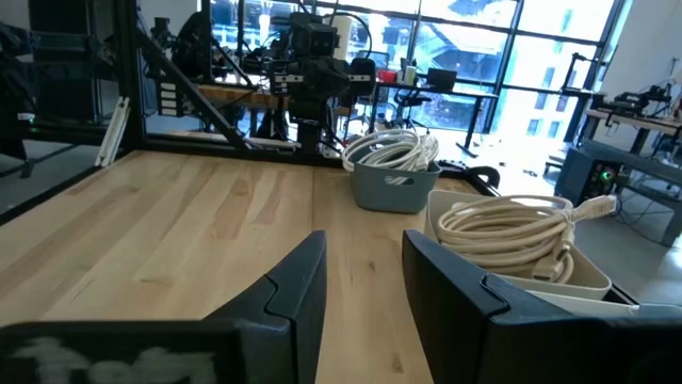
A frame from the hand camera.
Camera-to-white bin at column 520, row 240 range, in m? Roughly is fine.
0.32 meters
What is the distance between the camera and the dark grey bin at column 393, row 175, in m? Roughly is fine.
0.54 meters
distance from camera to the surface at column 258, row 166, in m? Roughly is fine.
0.70 meters
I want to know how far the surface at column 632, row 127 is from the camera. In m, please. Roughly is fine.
3.15 meters
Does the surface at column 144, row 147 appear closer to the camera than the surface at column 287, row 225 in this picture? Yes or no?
No
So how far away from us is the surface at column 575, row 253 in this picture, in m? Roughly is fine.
0.34 meters
